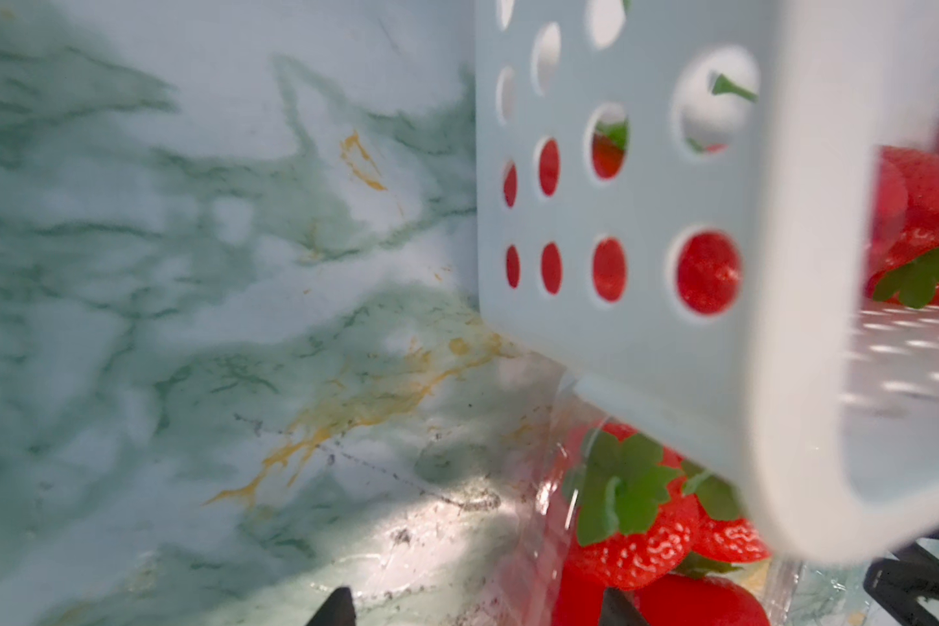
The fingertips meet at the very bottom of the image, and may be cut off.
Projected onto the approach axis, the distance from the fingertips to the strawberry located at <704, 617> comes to 20 mm.
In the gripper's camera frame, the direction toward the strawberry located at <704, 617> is down.
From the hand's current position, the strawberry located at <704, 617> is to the right.
